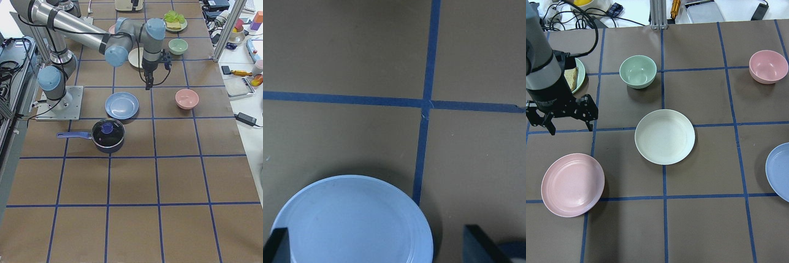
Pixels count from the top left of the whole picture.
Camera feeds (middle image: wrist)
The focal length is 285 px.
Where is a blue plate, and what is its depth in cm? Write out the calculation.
Pixel: (352, 229)
Endpoints: (273, 226), (428, 226)
Apparent span = 428 - 273 = 155 px
True span ≈ 18.7 cm
Distance = focal length * true span / apparent span = 285 * 18.7 / 155 = 34.4 cm
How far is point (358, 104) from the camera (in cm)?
33.6
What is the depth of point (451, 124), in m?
0.338
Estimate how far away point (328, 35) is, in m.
0.322
